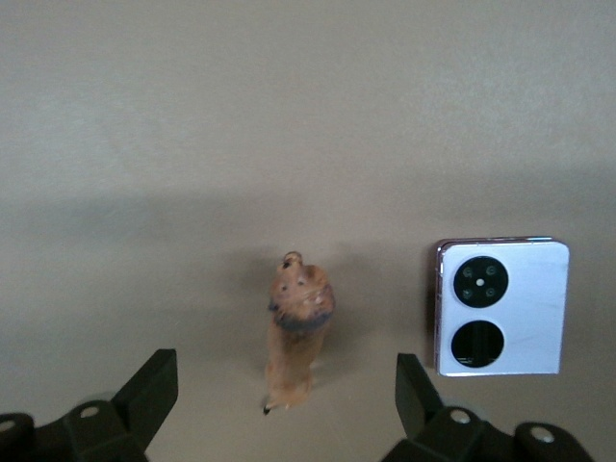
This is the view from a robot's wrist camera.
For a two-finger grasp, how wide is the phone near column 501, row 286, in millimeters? 73 mm
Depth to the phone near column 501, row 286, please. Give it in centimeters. 21.3 cm
